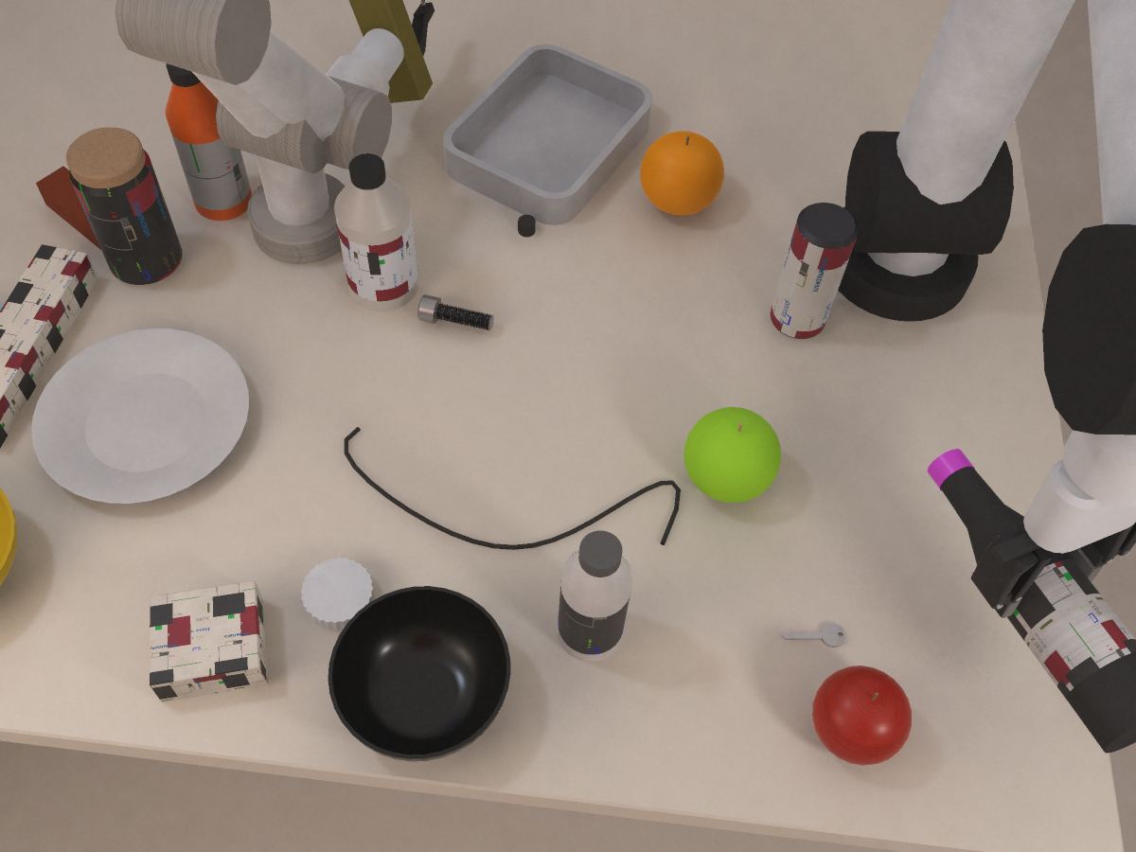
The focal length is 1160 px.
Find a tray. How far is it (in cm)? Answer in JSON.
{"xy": [547, 133], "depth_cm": 122.9}
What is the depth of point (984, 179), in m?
1.013
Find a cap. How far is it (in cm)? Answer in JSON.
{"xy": [526, 225], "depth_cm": 114.2}
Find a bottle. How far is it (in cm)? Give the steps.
Location: (594, 597)
Edges: (560, 593), (628, 599)
Apparent size = sqrt((628 - 560)^2 + (599 - 593)^2) = 68 px
True size: about 4.9 cm
Distance = focal length * true size / apparent size = 1160 * 4.9 / 68 = 83.6 cm
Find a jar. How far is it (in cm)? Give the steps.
Location: (124, 204)
Edges: (93, 130), (158, 280)
Apparent size = sqrt((158 - 93)^2 + (280 - 130)^2) = 163 px
True size: about 14.7 cm
Distance = focal length * true size / apparent size = 1160 * 14.7 / 163 = 104.6 cm
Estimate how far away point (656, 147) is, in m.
1.133
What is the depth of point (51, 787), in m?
1.616
